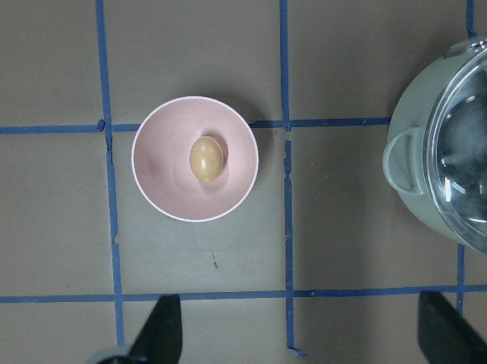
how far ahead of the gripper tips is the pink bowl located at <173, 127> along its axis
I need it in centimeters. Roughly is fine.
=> 35 cm
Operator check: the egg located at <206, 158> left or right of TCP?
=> Left
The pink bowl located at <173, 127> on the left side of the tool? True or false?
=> True
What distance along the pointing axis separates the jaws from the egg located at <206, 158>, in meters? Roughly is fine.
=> 0.33 m
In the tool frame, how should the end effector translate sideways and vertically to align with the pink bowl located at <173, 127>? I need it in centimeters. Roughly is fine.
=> 14 cm left; 7 cm up
